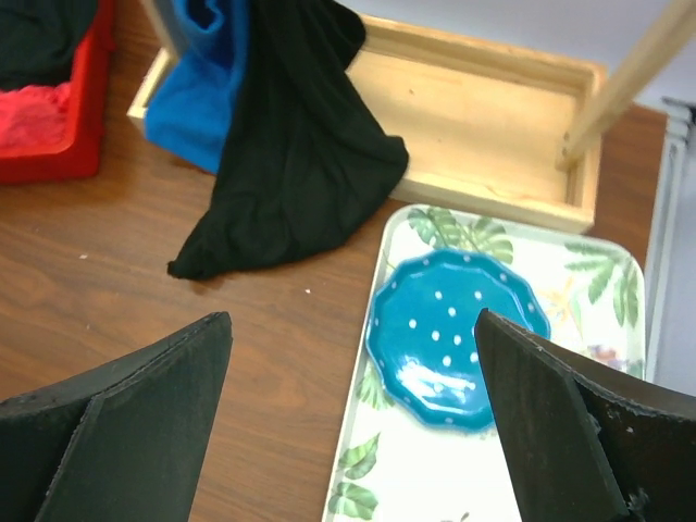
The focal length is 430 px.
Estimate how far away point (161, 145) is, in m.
0.52
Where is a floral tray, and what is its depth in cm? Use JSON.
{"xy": [402, 470], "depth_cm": 43.3}
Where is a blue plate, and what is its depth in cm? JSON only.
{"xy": [424, 314], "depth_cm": 47.4}
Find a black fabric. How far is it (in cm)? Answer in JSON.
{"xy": [310, 165], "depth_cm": 47.3}
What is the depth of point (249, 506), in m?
0.43
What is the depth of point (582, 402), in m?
0.08
